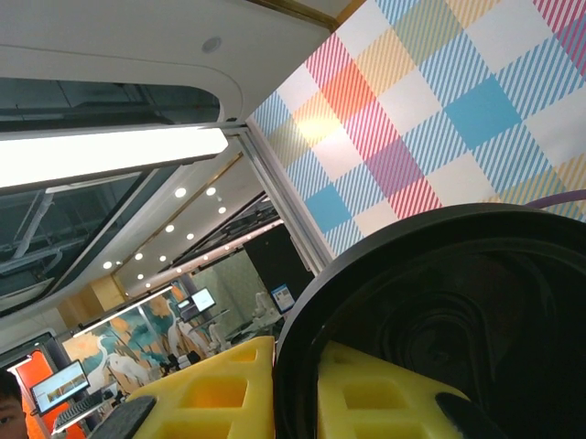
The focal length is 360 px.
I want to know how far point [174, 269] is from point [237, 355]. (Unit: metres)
Approximately 4.365 m.
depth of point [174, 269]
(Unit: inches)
Maybe 165.5 in.
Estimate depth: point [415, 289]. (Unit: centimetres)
The depth is 9.2 cm.
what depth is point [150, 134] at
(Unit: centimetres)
It's about 59.7 cm away.
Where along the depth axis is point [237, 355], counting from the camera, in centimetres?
The depth is 7.9 cm.
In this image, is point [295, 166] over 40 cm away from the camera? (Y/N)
Y
